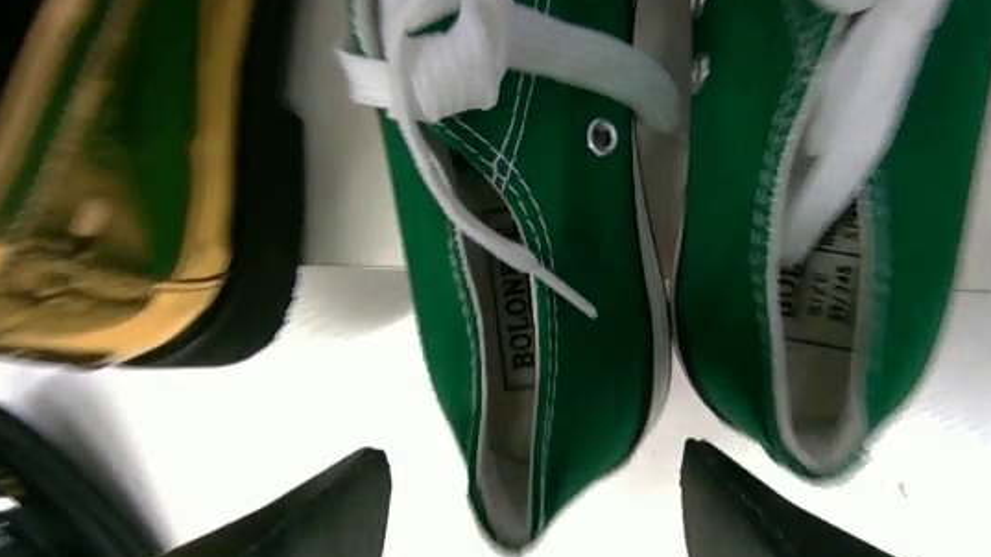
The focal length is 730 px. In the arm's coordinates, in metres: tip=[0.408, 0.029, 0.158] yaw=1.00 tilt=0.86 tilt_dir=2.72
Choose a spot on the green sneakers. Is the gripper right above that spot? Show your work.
Green sneakers: pixel (519, 196)
Spot straight below the gripper: (541, 454)
Offset right in the picture ≈ -0.002 m
Offset up in the picture ≈ 0.053 m
Picture right, in the arm's axes = (cos(yaw), sin(yaw)) = (cos(1.00), sin(1.00)) = (0.540, 0.841)
Picture up, in the arm's axes = (-sin(yaw), cos(yaw)) = (-0.841, 0.540)
Move = offset right · picture right + offset up · picture up = -0.002 · (0.540, 0.841) + 0.053 · (-0.841, 0.540) = (-0.046, 0.027) m
Goal = tip + move = (0.408, 0.029) + (-0.046, 0.027) = (0.362, 0.056) m
Distance to move = √((-0.046)² + 0.027²) = 0.053 m
Lined up (within 0.02 m)? 0.053 ≥ 0.02, so no
